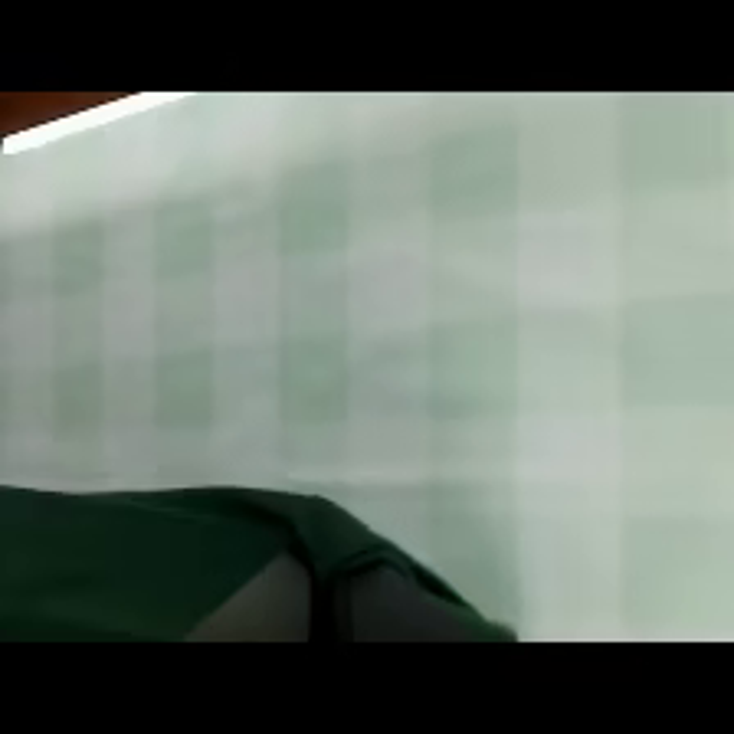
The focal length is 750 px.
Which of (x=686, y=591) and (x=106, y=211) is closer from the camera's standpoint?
(x=686, y=591)

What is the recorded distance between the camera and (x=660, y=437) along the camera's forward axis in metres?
0.281

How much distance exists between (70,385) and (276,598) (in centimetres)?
32.5

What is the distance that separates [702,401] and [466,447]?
9.1 centimetres

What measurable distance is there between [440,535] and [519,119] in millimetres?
180

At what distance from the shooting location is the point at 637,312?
28.8cm

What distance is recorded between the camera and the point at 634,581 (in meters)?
0.285

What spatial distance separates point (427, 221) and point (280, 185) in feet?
0.274

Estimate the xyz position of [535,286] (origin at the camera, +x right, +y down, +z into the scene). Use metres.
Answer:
(0.089, -0.050, 0.308)

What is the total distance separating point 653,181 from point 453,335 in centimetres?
9.6

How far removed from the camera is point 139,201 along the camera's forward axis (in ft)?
1.374

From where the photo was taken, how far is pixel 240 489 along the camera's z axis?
0.374m

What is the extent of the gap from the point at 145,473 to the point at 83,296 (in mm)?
113

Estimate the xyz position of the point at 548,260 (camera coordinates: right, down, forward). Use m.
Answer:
(0.094, -0.060, 0.307)

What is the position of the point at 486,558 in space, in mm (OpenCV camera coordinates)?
(70, 63, 312)

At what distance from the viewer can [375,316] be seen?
0.344m

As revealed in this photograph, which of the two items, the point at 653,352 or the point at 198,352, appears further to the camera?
the point at 198,352

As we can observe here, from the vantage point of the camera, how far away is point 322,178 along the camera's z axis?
14.29 inches

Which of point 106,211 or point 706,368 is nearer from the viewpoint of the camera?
point 706,368

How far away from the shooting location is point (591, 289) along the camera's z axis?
11.71 inches

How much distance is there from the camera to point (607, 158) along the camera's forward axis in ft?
0.980
